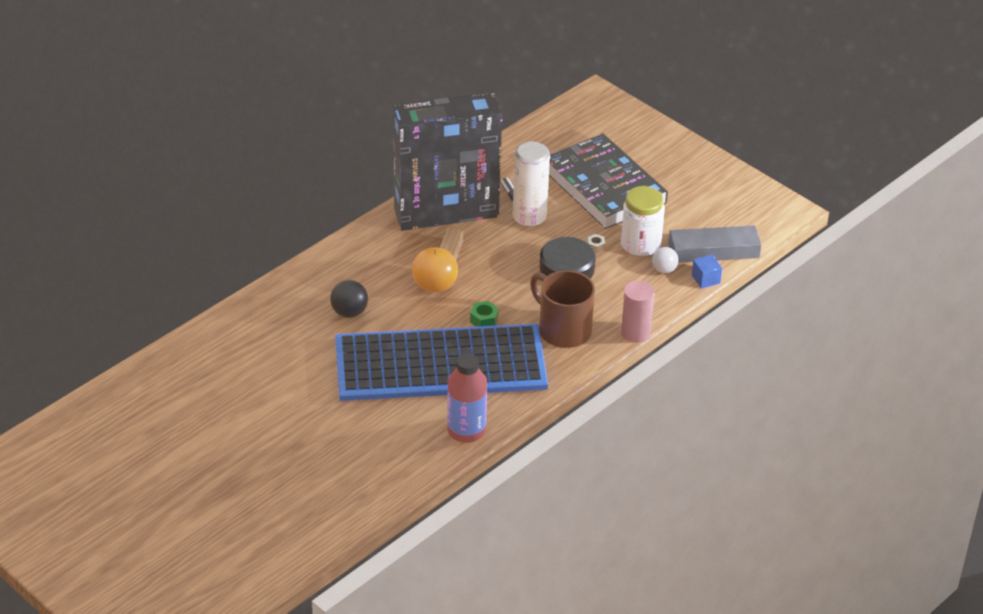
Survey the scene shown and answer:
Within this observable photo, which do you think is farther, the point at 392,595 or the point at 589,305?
the point at 589,305

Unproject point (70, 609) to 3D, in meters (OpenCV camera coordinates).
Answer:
(-0.549, 0.394, 2.871)

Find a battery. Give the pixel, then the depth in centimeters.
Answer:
(508,187), 350.6 centimeters

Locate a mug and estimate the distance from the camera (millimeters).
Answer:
[564,307], 3200 millimeters

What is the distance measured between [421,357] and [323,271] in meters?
0.253

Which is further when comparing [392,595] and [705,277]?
[705,277]

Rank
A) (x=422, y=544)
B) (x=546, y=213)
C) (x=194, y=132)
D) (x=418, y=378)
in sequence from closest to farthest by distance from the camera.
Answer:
1. (x=422, y=544)
2. (x=418, y=378)
3. (x=546, y=213)
4. (x=194, y=132)

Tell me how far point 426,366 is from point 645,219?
1.395 ft

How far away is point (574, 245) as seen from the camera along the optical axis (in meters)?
3.371

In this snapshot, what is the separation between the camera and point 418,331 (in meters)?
3.254

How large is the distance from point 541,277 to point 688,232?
11.15 inches

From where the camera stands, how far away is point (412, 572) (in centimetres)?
232.9

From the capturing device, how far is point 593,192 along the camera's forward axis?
3.482m

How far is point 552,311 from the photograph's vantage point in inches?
126.60

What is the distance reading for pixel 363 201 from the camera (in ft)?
14.616

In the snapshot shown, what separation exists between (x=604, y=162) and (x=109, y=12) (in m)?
1.777

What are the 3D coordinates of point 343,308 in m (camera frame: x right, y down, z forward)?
(-0.219, 0.002, 3.258)

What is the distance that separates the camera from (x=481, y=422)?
10.146 ft

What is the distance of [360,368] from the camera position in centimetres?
318.9
